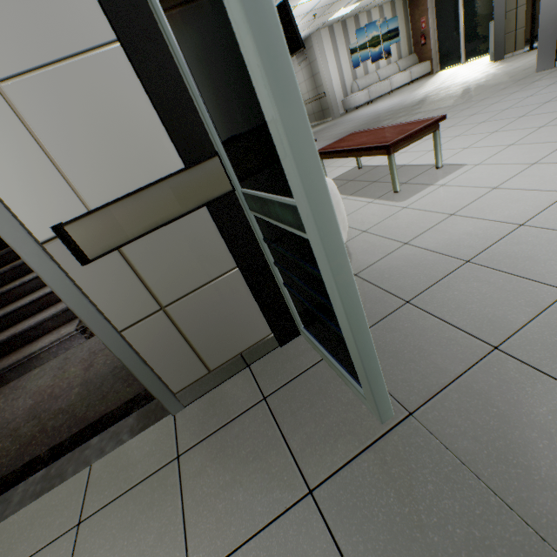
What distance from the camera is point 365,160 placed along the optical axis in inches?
187

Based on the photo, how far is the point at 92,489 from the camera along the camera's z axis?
55.6 inches

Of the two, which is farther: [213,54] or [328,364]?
[328,364]

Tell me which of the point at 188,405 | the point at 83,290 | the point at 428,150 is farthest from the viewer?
the point at 428,150

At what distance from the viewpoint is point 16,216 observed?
3.48ft

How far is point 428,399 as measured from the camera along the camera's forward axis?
1.17 m

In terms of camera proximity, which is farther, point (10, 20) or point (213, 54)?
point (10, 20)

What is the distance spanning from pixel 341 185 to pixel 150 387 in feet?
11.8

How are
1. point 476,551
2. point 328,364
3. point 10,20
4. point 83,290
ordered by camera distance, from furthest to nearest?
1. point 328,364
2. point 83,290
3. point 10,20
4. point 476,551

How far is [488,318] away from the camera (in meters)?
1.37

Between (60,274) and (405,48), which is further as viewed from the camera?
(405,48)

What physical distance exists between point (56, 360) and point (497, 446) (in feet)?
11.6

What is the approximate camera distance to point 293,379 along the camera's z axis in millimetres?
1513

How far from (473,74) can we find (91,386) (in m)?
11.7

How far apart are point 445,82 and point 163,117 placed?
38.0 feet

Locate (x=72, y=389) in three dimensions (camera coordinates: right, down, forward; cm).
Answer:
(-166, 90, 225)

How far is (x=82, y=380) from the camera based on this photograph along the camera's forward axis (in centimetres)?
230

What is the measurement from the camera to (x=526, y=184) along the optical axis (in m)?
2.24

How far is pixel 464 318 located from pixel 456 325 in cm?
6

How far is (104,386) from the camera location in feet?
6.94

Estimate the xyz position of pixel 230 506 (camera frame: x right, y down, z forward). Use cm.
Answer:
(-19, 91, 111)

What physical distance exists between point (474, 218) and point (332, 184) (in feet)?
3.65

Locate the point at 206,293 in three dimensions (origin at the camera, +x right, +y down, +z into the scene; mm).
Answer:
(-380, 81, 1474)
